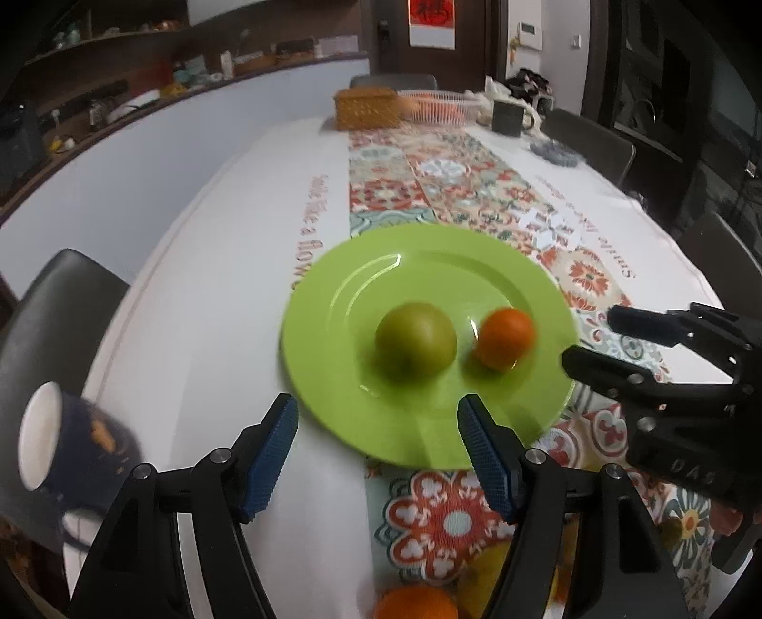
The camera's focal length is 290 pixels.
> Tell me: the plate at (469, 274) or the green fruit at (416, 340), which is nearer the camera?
The green fruit is nearer the lens.
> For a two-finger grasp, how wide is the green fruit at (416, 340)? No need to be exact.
Maybe 48 millimetres.
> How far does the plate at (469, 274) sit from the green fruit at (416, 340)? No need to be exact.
My estimate is 119 millimetres.
